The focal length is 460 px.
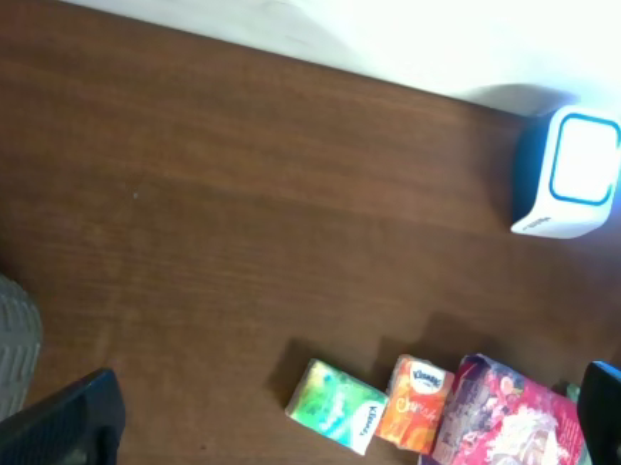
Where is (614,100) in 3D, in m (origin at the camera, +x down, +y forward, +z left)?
(-0.142, 0.463, -0.326)

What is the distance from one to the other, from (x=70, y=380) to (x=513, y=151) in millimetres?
489

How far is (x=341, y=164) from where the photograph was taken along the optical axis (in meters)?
0.469

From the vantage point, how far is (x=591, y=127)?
1.400 ft

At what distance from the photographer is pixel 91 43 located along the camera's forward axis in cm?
44.9

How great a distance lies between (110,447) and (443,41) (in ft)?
1.400

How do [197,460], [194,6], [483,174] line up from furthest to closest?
1. [483,174]
2. [194,6]
3. [197,460]

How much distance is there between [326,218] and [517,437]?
0.262 m

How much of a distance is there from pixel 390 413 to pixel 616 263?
1.065ft

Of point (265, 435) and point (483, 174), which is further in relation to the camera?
point (483, 174)

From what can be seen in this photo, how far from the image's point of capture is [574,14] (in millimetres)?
359

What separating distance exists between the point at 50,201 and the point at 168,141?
111 mm

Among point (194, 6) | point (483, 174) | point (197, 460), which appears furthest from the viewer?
point (483, 174)

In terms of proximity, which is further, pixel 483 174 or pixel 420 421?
pixel 483 174

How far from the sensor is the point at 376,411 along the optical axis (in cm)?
39.7

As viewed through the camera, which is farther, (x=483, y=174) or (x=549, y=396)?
(x=483, y=174)

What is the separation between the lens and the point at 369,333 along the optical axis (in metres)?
0.441

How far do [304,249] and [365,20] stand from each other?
0.218 meters

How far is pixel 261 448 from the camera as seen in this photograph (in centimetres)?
40.5

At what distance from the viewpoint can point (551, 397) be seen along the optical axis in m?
0.402

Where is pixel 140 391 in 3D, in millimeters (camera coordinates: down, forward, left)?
(132, 399, 140)

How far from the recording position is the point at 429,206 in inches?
18.77

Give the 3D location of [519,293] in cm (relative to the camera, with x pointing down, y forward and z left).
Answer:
(6.6, 47.6, -22.3)
